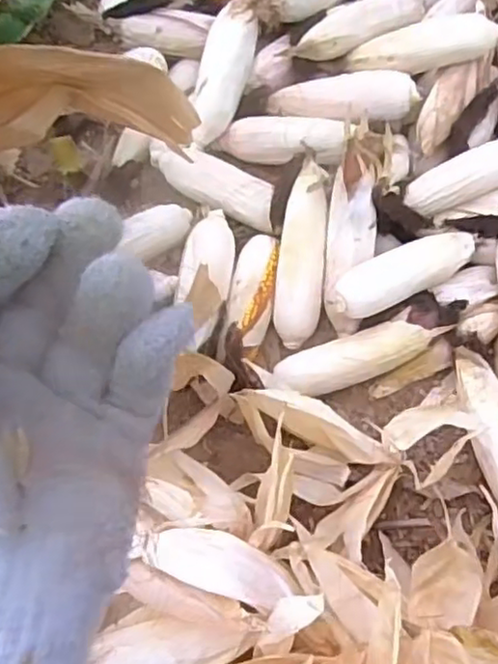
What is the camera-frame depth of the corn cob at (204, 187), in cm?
84.3
